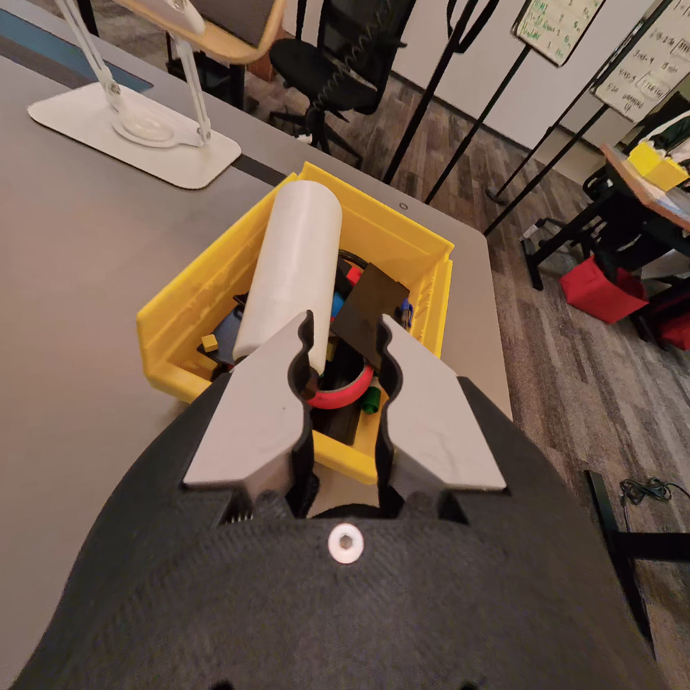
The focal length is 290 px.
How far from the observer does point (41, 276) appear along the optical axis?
0.28 meters

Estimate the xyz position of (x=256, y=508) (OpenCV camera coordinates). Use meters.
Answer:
(-0.018, 0.033, 0.058)

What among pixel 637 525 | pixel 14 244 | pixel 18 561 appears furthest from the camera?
pixel 637 525

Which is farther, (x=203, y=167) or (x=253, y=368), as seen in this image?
(x=203, y=167)

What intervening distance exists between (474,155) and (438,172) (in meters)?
0.95

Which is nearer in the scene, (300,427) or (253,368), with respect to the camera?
(300,427)

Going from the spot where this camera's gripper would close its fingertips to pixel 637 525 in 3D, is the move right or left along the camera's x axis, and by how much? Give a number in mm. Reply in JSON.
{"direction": "right", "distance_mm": 1300}

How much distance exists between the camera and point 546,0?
0.94m

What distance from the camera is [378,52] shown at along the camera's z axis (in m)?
1.53

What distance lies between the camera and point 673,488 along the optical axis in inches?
58.82

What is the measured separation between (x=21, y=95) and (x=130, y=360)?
435mm

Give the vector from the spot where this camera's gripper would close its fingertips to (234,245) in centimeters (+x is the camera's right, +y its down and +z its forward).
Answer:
(-10.0, -7.5, 11.0)

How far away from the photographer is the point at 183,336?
239 millimetres

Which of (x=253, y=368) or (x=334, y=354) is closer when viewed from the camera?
(x=253, y=368)

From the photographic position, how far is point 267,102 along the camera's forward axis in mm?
2099

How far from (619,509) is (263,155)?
1907 mm

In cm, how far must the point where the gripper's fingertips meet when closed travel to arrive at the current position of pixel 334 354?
16.1

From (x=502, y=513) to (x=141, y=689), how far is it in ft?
0.20

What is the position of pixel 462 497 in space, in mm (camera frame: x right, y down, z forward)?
(25, 32, 61)

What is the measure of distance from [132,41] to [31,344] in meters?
2.80

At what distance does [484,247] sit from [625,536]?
1.32 m

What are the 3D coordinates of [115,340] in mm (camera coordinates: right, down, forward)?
(-214, -5, 270)

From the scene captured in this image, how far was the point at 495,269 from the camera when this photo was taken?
202.0cm

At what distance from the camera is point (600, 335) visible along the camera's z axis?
6.761ft

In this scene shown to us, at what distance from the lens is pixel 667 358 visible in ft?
7.34

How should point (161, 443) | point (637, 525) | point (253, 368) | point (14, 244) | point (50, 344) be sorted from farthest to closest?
1. point (637, 525)
2. point (14, 244)
3. point (50, 344)
4. point (253, 368)
5. point (161, 443)

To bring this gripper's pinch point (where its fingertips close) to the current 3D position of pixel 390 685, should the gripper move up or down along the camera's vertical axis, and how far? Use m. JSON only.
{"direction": "down", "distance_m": 0.058}
